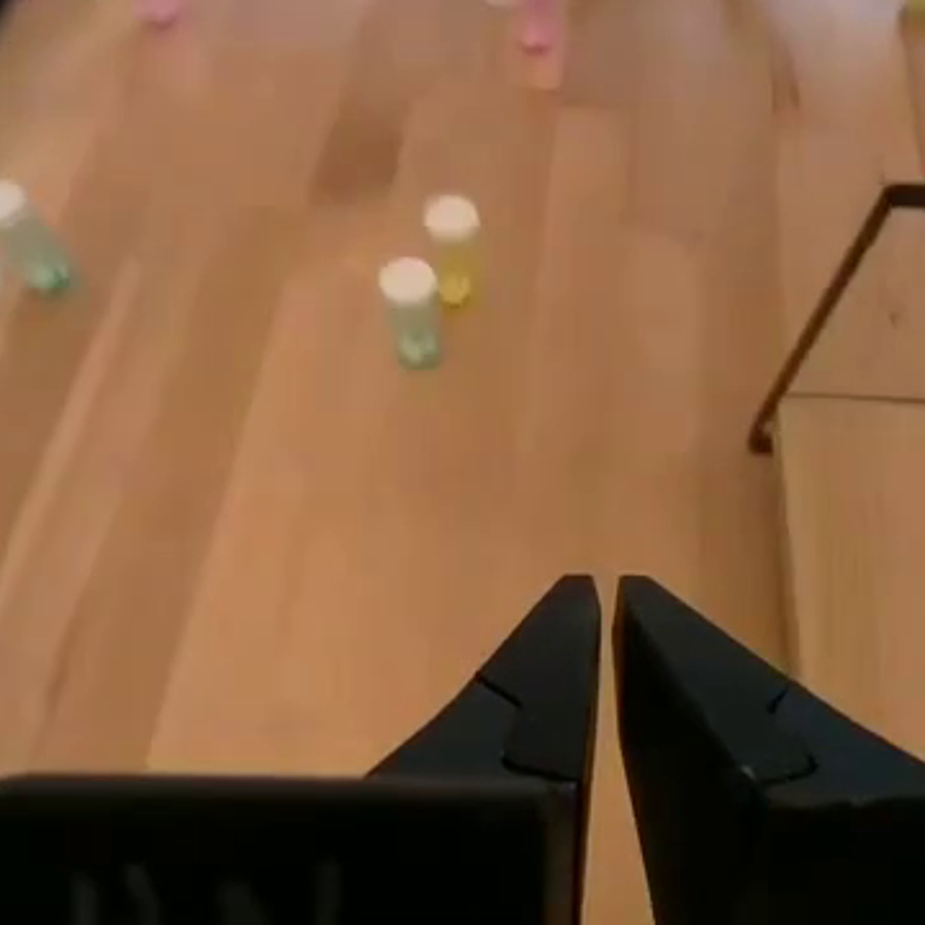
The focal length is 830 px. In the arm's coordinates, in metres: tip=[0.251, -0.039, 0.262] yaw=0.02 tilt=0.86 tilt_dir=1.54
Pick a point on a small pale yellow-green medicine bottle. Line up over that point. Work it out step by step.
Small pale yellow-green medicine bottle: pixel (450, 209)
Going straight down, the gripper lands at: (517, 831)
Offset right in the image ≈ -0.037 m
Offset up in the image ≈ 0.282 m
Image right, in the arm's axes = (cos(yaw), sin(yaw)) = (cos(0.02), sin(0.02)) = (1.000, 0.020)
Image up, in the arm's axes = (-sin(yaw), cos(yaw)) = (-0.020, 1.000)
Move = offset right · image right + offset up · image up = -0.037 · (1.000, 0.020) + 0.282 · (-0.020, 1.000) = (-0.043, 0.281) m
New position = tip + move = (0.251, -0.039) + (-0.043, 0.281) = (0.208, 0.242) m
Distance to move = √((-0.043)² + 0.281²) = 0.284 m
Lined up before moving (within 0.02 m)? 0.284 ≥ 0.02, so no
